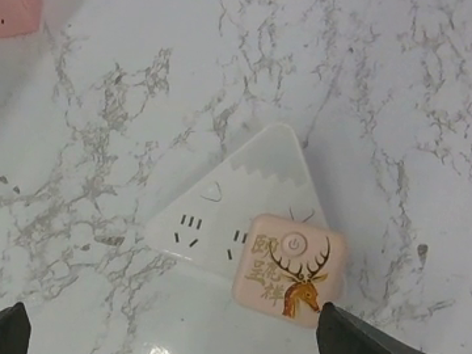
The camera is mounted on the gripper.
- How far would my fingertips travel in a straight line to get to the deer adapter at (290, 269)?
- approx 0.155m
